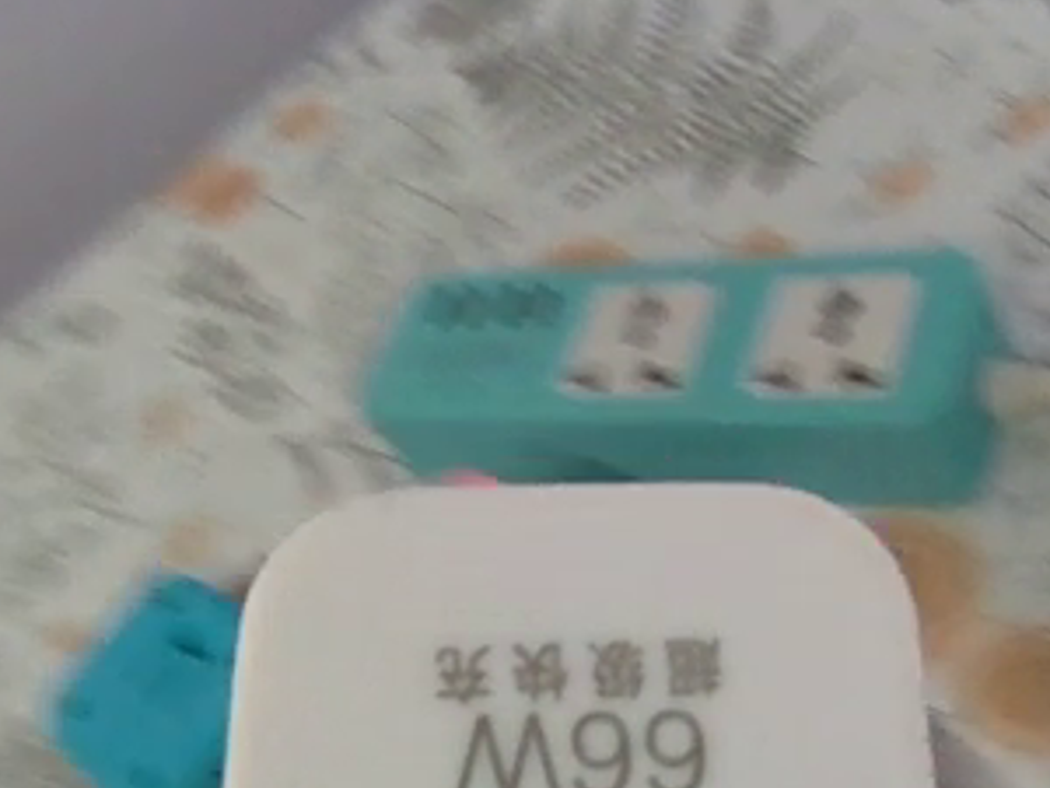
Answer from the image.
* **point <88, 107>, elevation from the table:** 19 millimetres
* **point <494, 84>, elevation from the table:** 0 millimetres
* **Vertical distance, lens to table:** 270 millimetres
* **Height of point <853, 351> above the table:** 30 millimetres
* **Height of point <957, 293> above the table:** 30 millimetres
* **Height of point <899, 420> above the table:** 30 millimetres
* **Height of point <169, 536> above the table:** 0 millimetres
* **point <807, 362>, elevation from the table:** 30 millimetres
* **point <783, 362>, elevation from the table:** 30 millimetres
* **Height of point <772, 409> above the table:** 30 millimetres
